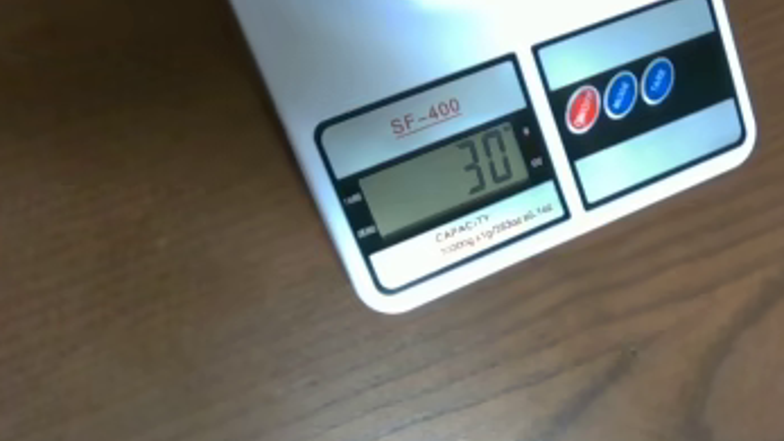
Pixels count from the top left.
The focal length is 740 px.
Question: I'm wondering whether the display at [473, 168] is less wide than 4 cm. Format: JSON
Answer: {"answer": true}

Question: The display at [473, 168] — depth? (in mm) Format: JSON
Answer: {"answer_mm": 230}

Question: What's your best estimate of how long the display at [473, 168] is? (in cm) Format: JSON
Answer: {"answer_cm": 5.1}

